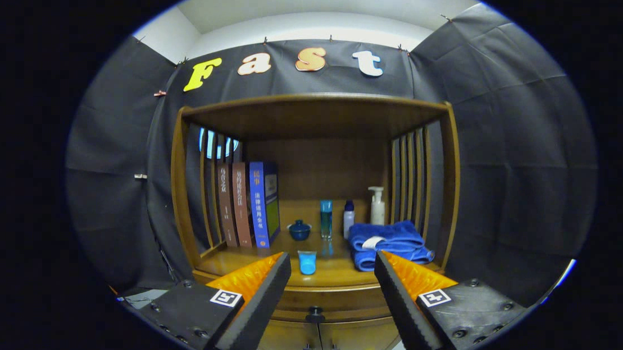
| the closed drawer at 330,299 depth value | 27 centimetres |
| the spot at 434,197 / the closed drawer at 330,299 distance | 79 centimetres |
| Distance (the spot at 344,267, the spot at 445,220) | 24 centimetres |
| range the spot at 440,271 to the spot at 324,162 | 51 centimetres |
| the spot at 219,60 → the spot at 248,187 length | 126 centimetres |
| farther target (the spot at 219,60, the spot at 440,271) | the spot at 219,60 |
